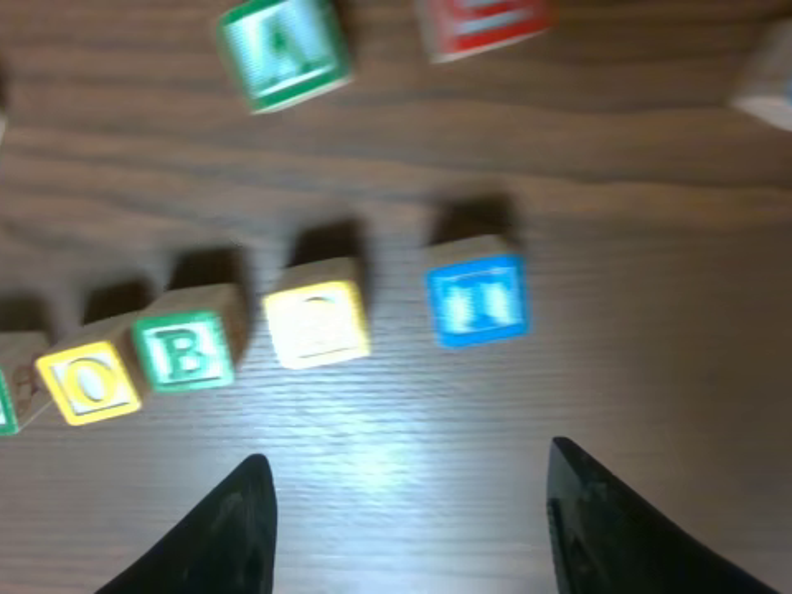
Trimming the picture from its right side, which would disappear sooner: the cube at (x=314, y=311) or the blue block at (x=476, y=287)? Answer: the blue block
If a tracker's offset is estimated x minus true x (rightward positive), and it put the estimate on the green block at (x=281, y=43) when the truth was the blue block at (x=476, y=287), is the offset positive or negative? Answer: negative
